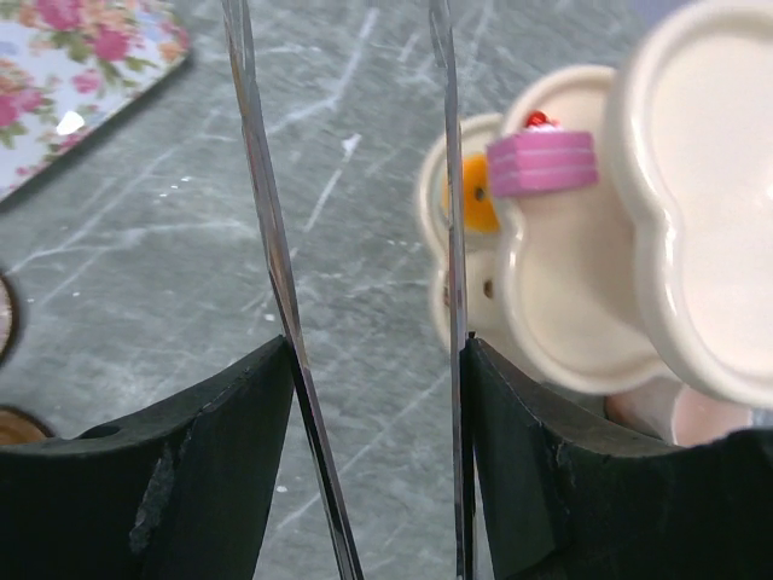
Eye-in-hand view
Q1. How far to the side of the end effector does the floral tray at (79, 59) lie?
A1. 23.4 centimeters left

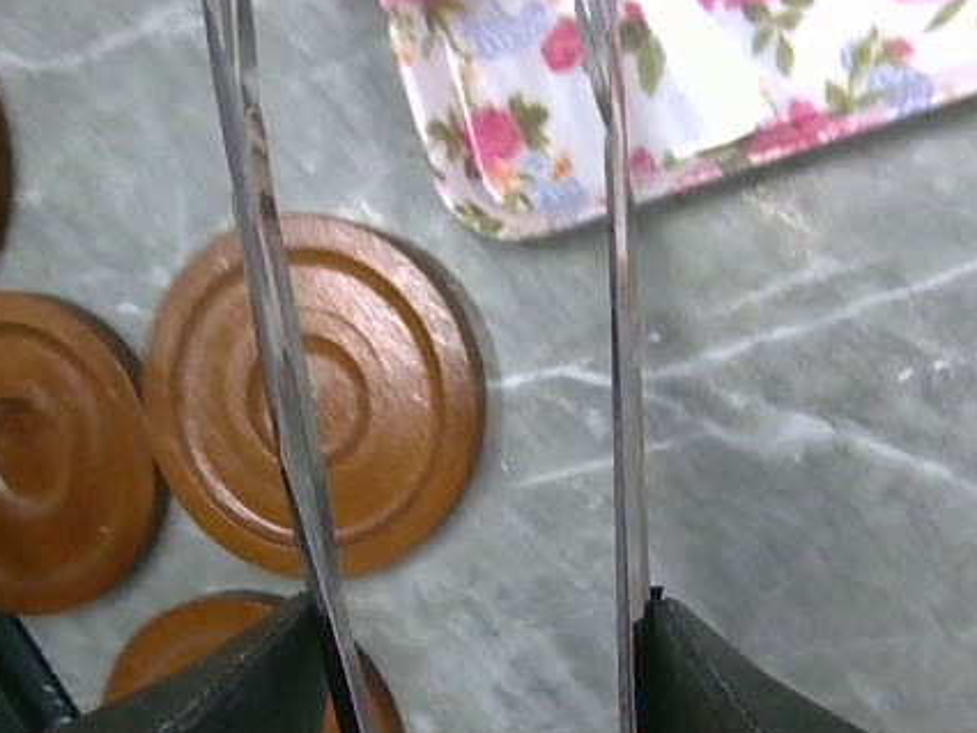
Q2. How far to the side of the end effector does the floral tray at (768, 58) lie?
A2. 6.9 centimeters right

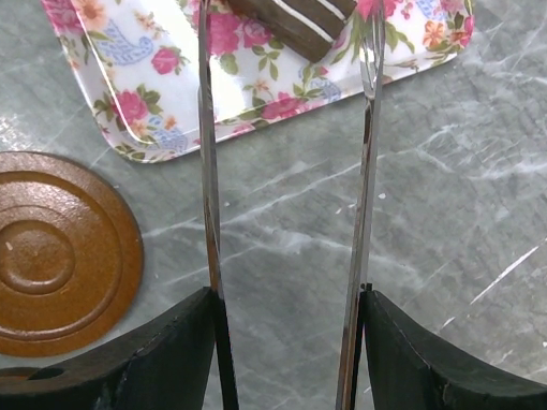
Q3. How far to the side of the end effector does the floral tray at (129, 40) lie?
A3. 8.5 centimeters left

